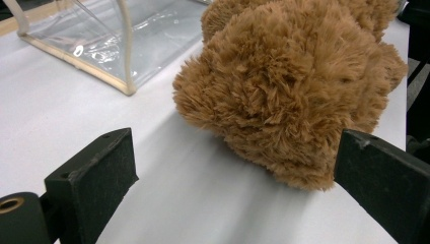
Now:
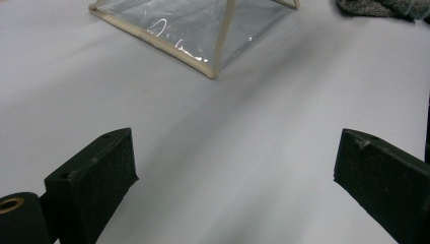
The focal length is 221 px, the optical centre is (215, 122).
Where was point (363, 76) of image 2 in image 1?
hidden
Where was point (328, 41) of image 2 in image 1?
hidden
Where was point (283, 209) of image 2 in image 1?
out of view
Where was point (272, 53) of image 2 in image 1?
hidden
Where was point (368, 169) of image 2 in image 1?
on the gripper
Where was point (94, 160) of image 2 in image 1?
on the gripper
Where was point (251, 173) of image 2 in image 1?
[223, 225]
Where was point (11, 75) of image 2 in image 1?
out of view
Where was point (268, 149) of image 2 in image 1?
[241, 194]
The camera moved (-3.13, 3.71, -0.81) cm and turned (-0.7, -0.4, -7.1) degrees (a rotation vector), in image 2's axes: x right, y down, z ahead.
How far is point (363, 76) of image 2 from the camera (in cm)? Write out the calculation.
In image 1: hidden, so can't triangulate
Estimated depth ≈ 27.9 cm
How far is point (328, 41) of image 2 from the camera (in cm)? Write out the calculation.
In image 1: hidden, so can't triangulate
Estimated depth ≈ 32.1 cm
